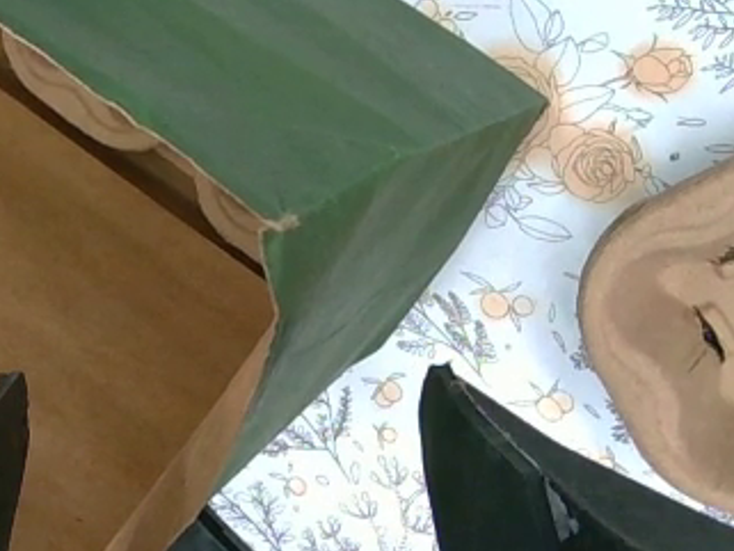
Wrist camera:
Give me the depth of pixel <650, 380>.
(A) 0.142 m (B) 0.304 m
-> (B)
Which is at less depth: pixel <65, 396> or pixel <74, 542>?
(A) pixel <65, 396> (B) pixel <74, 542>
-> (B)
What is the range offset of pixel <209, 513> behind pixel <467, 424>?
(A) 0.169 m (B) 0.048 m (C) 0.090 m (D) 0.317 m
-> (D)
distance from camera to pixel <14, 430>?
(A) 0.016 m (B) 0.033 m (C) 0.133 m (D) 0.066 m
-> (C)
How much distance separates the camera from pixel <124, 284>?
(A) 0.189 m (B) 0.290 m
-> (B)
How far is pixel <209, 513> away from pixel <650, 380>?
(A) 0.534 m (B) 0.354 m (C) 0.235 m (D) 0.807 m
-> (C)
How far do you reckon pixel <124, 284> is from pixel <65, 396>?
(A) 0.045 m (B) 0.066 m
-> (B)
